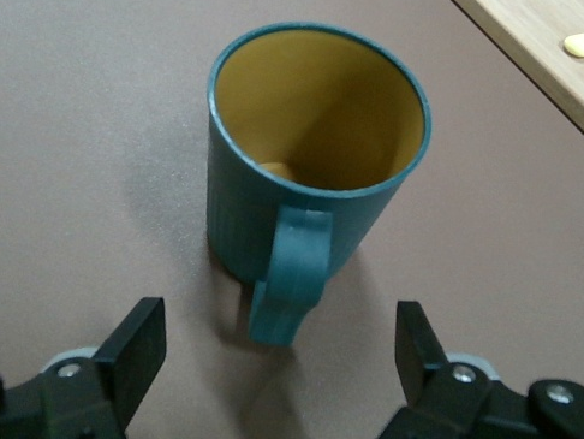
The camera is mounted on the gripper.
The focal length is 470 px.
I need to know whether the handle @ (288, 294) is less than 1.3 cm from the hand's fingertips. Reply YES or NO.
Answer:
NO
